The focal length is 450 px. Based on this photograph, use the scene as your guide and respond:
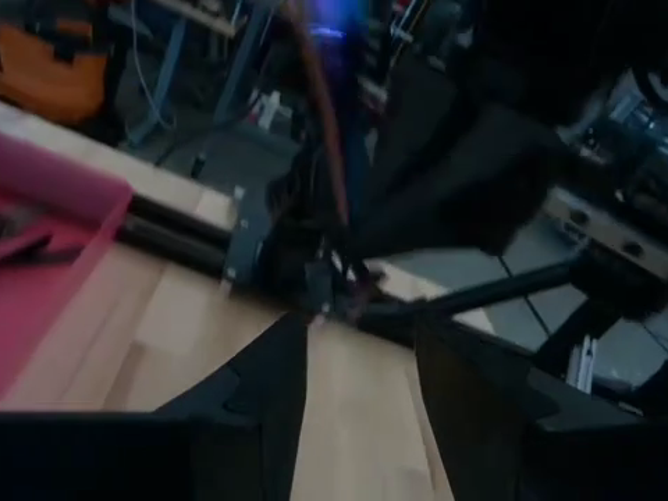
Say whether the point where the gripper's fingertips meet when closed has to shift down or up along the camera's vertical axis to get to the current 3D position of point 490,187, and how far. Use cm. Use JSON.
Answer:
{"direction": "up", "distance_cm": 4.3}

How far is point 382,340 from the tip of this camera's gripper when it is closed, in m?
0.42

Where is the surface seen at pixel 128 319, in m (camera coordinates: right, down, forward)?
(-0.172, 0.058, 0.373)

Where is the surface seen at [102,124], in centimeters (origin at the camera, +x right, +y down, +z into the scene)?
(-116.7, -63.4, 224.5)

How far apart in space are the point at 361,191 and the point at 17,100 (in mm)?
2410

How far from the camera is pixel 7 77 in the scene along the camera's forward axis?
194.2cm

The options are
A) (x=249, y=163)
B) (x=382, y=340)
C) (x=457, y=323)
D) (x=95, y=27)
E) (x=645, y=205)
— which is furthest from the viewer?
(x=249, y=163)

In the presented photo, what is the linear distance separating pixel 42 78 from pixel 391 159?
7.660ft

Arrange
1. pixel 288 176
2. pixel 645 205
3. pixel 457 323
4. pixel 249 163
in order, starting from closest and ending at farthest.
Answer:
pixel 645 205, pixel 288 176, pixel 457 323, pixel 249 163

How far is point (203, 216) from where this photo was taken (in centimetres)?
55.1

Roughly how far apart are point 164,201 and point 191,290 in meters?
0.16

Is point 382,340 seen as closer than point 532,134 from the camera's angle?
No

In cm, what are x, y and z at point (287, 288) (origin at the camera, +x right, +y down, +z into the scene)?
(-4.9, 4.1, 47.7)

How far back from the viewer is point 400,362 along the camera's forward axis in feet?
1.65

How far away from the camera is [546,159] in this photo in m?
0.16

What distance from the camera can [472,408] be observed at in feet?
0.25

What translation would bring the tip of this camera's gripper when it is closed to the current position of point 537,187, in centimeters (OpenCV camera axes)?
(6.5, -4.3, 5.4)

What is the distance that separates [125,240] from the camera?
0.45m

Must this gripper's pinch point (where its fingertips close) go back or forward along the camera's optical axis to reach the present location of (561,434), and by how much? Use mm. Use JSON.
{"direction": "back", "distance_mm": 55}

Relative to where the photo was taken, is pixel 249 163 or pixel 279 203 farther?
pixel 249 163

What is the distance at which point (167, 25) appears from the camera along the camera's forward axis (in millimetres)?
2622

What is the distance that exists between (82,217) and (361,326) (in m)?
0.31

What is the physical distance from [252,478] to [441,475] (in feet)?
1.30

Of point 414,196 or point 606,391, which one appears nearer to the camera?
point 414,196

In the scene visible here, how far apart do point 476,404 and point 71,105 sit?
242.7 centimetres

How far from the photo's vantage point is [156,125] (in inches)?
100.16

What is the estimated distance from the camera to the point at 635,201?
157 mm
